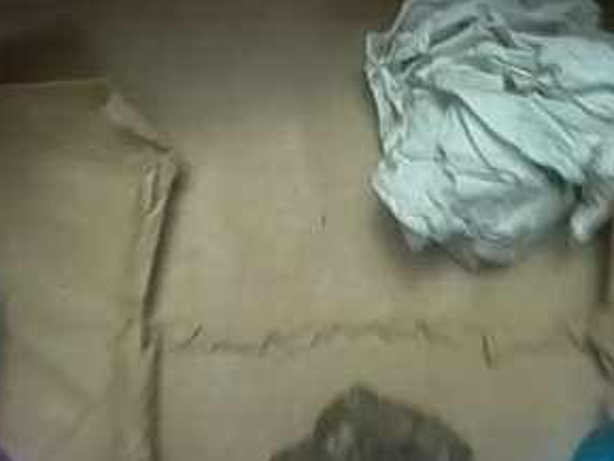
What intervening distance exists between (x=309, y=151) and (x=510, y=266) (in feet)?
0.17

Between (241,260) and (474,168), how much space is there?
0.06m

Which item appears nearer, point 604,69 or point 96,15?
point 604,69

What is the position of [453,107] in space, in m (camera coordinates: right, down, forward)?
(0.027, -0.023, 0.131)

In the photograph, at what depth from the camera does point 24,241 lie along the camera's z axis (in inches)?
5.94

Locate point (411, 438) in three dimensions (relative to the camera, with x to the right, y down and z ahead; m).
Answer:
(0.020, 0.040, 0.133)

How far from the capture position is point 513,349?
0.16m

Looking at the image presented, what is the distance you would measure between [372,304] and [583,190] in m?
0.05

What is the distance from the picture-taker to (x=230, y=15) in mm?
160

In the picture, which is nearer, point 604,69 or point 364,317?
point 604,69

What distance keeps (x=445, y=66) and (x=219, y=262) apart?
6.3 centimetres

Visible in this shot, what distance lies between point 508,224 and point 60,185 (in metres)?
0.10

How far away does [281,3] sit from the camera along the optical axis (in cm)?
16.0

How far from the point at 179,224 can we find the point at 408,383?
62 millimetres

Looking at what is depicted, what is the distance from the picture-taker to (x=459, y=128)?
0.13m

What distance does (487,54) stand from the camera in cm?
13.6

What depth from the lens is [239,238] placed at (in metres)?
0.16

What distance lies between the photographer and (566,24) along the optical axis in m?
0.14

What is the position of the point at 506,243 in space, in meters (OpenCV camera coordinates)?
(0.041, 0.003, 0.145)

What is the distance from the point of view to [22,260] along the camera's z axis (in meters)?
0.15
